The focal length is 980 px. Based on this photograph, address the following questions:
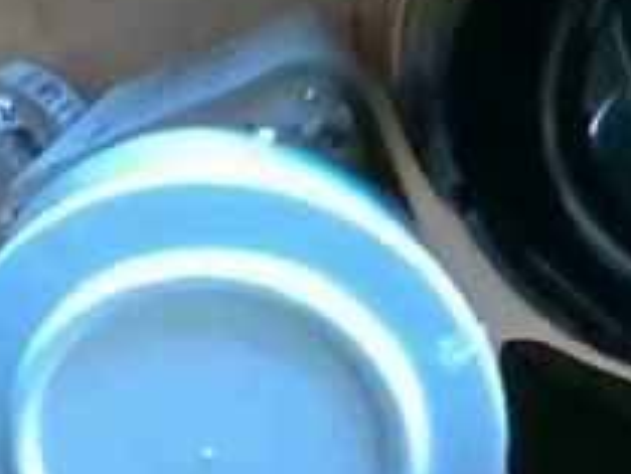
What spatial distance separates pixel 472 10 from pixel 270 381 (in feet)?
0.113

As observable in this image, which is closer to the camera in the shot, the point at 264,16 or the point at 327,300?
the point at 327,300

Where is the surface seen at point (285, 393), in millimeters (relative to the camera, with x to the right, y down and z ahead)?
(-3, 13, 85)

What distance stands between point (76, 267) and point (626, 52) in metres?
0.046

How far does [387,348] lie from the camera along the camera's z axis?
0.276 feet

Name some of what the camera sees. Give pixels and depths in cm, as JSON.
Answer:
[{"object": "white-lidded jar", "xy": [203, 433], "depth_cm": 8.5}]

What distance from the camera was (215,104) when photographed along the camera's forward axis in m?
0.153

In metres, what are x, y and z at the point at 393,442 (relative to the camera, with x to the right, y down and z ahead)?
(0.006, 0.017, 0.086)

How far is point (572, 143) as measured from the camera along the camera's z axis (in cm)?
8.1

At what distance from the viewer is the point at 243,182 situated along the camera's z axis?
0.269 ft

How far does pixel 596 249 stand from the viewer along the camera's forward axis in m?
0.083

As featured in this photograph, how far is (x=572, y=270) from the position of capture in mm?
84

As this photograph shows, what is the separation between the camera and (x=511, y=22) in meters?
0.079

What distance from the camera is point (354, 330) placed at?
8.3 cm

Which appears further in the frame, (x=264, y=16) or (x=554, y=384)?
(x=264, y=16)
